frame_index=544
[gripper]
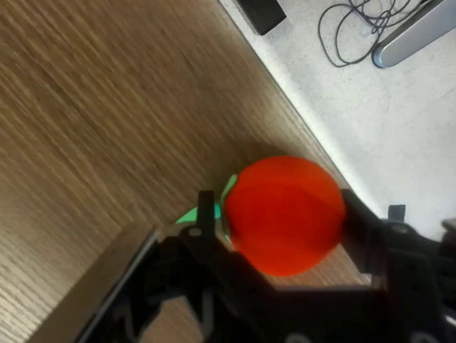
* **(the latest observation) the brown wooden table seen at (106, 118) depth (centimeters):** 15.9
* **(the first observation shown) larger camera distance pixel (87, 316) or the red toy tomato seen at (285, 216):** red toy tomato seen at (285, 216)
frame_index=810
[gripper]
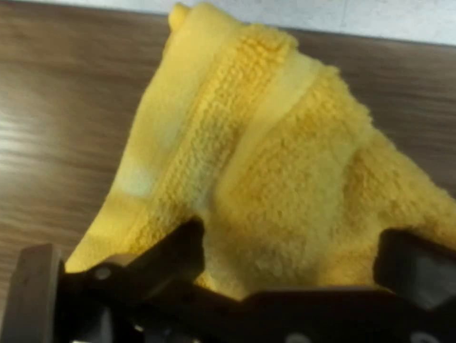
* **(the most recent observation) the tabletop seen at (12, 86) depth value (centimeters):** 17.8
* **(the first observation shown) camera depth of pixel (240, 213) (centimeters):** 14.2
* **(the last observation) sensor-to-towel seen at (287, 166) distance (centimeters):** 12.7
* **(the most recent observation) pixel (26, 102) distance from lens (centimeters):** 17.9
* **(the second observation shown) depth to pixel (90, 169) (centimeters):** 18.5
